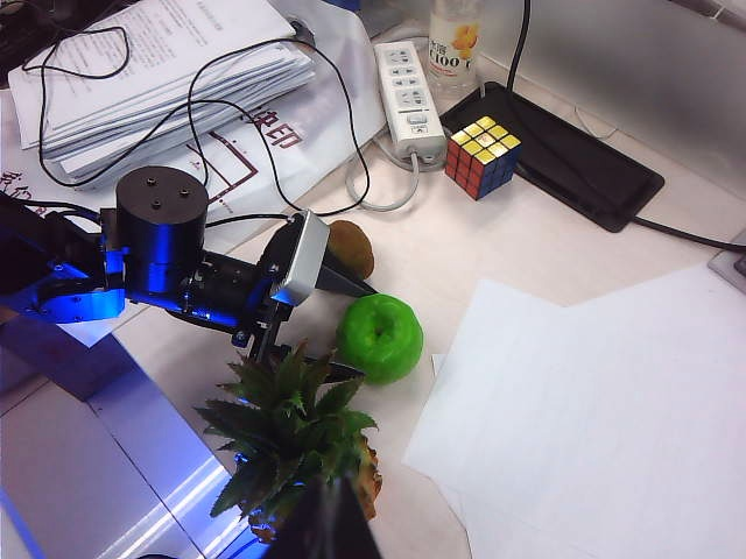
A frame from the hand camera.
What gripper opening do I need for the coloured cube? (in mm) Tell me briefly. About 83 mm.
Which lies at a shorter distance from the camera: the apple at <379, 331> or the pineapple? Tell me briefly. Pretty sure it's the pineapple.
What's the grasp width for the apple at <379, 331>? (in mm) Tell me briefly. 76 mm, roughly.
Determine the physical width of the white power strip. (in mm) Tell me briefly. Looks like 60 mm.
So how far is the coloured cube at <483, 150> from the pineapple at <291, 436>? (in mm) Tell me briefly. Looks like 403 mm.
